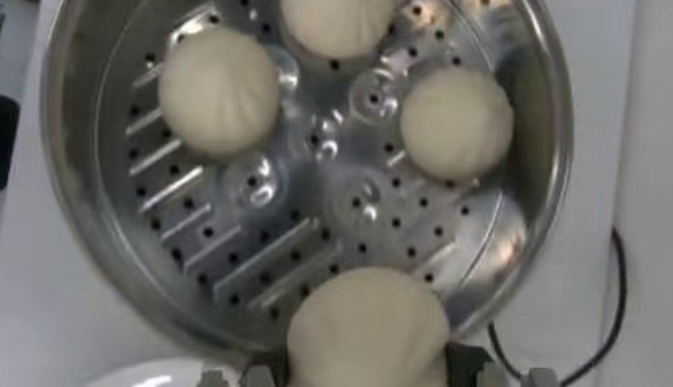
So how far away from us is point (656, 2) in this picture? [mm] It's 570 mm away.
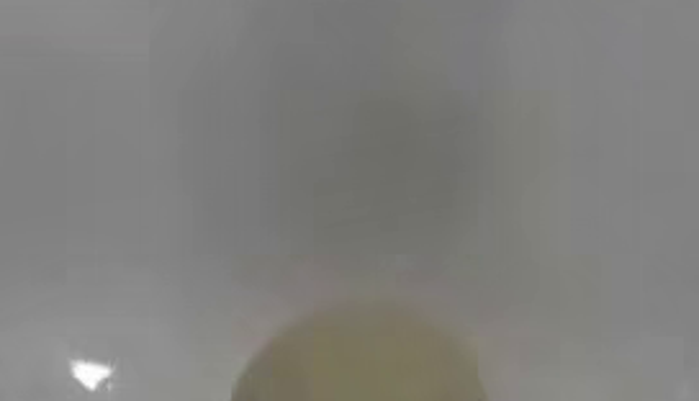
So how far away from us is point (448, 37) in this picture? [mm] It's 267 mm away.
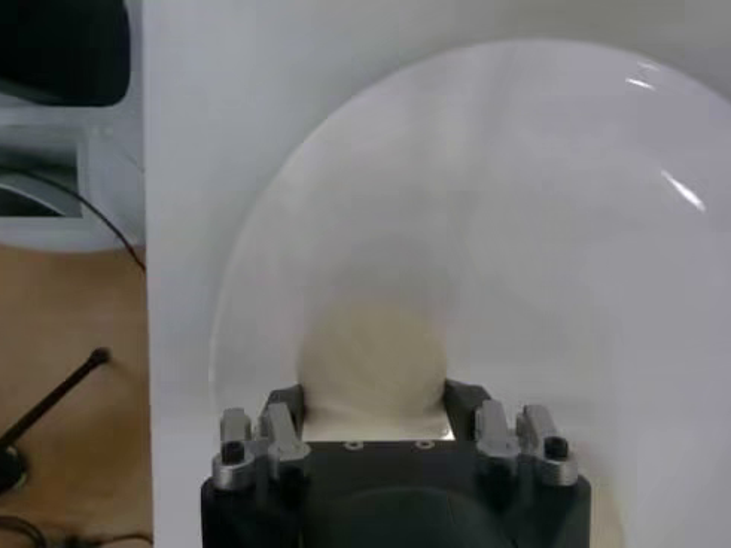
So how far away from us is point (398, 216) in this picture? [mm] It's 245 mm away.
